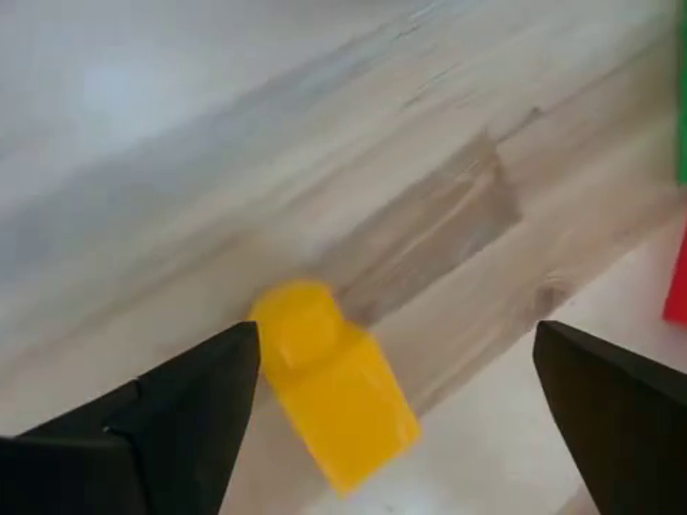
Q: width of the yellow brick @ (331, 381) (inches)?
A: 1.3
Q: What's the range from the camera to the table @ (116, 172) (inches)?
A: 5.0
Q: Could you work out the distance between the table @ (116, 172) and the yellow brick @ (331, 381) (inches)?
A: 3.3
